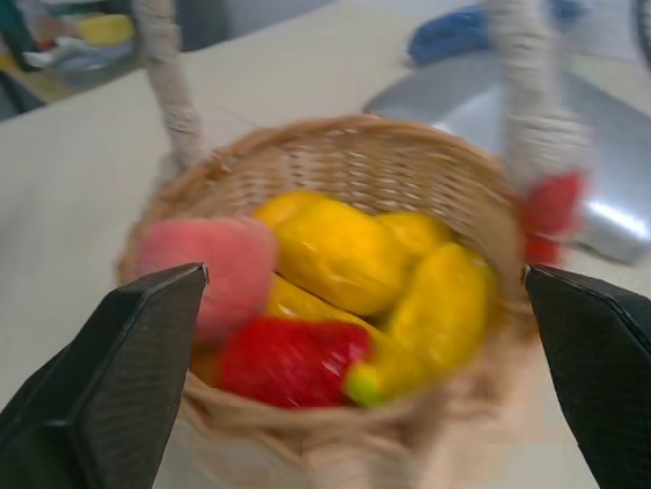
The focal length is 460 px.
The depth of the spot at pixel (244, 298) is 20.9 cm.
The depth of the spot at pixel (341, 289) is 24.6 cm.
The depth of the spot at pixel (584, 311) is 7.8 cm.
The depth of the spot at pixel (229, 221) is 21.8 cm.
The depth of the spot at pixel (147, 0) is 18.6 cm.
The depth of the spot at pixel (81, 336) is 6.6 cm.
The estimated depth of the spot at pixel (368, 371) from the camera is 18.9 cm.
